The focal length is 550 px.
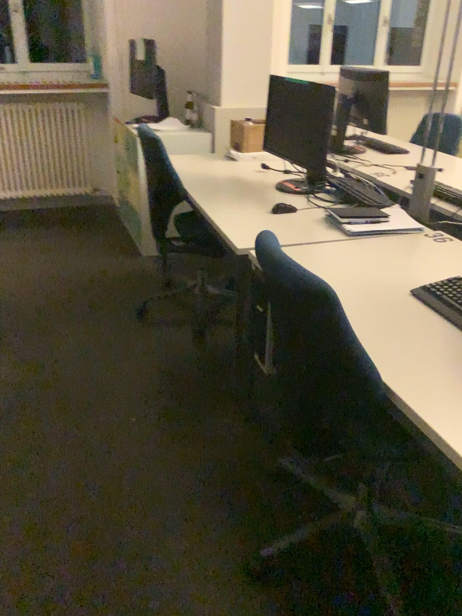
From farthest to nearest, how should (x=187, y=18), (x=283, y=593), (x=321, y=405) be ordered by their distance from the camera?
(x=187, y=18) > (x=283, y=593) > (x=321, y=405)

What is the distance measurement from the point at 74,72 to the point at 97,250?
163 centimetres

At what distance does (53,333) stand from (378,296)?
180cm

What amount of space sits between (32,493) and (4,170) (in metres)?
3.31

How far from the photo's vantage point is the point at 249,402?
2.32 m

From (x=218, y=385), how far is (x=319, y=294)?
4.71 feet

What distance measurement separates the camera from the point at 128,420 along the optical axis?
2.20m

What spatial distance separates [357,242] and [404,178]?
1080 mm

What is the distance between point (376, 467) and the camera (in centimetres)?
183

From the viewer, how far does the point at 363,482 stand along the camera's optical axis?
1.84 m

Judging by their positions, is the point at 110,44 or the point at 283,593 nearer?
the point at 283,593

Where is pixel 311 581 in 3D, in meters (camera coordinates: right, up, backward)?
(0.23, -0.78, -1.58)

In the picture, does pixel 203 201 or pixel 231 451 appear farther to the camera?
pixel 203 201

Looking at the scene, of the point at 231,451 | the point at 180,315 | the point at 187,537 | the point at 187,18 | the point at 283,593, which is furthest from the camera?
the point at 187,18

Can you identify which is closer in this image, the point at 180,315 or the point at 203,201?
the point at 203,201

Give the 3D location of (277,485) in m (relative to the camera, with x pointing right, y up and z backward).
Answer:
(0.16, -0.62, -1.92)

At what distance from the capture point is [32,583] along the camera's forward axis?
1.56 m

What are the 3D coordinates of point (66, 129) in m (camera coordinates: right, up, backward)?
(-1.35, 1.47, -4.49)

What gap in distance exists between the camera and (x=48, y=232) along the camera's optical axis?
417 cm

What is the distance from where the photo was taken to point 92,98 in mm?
4498

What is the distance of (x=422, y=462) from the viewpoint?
2.05 m

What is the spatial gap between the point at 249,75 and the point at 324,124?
4.43 ft

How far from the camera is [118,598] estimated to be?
4.99ft
